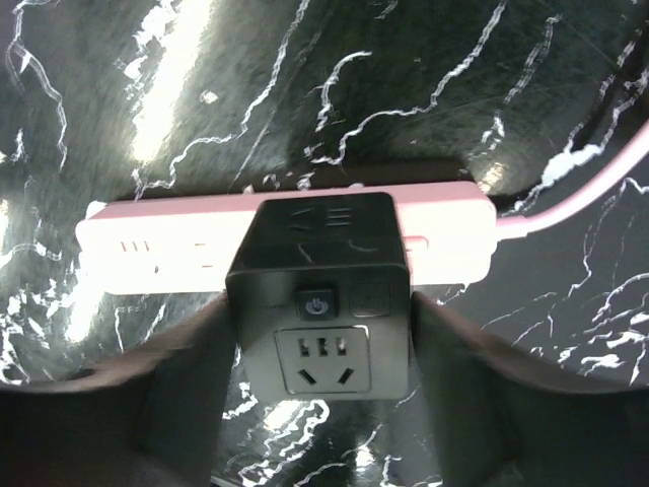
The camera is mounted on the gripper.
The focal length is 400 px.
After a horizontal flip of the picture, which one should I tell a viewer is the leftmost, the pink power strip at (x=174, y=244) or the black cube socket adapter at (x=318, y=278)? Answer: the black cube socket adapter
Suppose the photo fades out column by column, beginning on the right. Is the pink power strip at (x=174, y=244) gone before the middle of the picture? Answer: no
